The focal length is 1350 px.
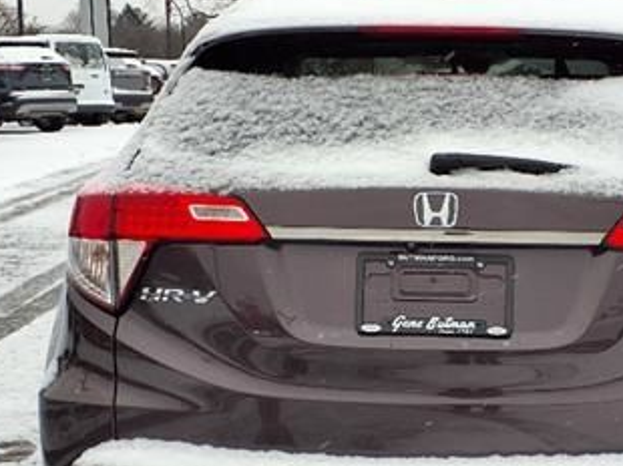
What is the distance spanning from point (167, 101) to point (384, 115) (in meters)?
0.52

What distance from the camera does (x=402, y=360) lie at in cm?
269

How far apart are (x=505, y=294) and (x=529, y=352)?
13 centimetres

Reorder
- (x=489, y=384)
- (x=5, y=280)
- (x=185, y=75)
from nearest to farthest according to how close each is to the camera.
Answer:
1. (x=489, y=384)
2. (x=185, y=75)
3. (x=5, y=280)

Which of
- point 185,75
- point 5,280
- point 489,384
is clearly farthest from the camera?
point 5,280

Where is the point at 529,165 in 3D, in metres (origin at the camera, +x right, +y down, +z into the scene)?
(0.44, -0.14, 2.72)

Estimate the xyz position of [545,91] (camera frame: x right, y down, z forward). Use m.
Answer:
(0.51, -0.31, 2.94)

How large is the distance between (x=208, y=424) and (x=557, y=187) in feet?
2.81

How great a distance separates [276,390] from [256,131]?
57 cm

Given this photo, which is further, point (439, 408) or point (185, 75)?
point (185, 75)

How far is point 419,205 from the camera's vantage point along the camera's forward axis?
106 inches

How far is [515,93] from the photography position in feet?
9.64

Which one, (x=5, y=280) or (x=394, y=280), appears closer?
(x=394, y=280)

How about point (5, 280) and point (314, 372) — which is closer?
point (314, 372)

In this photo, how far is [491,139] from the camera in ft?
9.20

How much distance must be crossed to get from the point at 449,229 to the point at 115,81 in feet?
96.9

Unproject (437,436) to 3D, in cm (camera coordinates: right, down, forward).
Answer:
(25, 41, 266)

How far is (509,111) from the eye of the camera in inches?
114

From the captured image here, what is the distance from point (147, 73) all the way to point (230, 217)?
1177 inches

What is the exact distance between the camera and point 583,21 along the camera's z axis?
3.03 meters

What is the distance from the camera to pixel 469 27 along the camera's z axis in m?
2.97

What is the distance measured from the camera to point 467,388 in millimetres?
2666

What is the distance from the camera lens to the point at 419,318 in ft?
8.85
